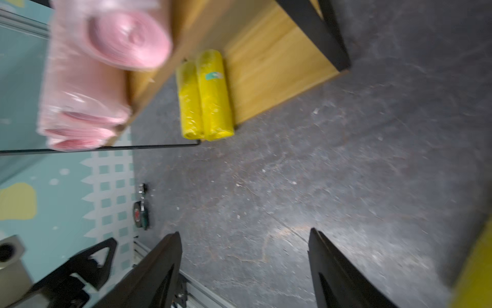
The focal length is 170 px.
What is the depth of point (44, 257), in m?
0.538
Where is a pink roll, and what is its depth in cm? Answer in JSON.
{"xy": [120, 30], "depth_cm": 9.9}
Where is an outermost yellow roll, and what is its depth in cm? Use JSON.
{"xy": [216, 106], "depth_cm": 27.8}
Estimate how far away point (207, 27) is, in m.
0.101
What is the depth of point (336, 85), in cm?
20.6
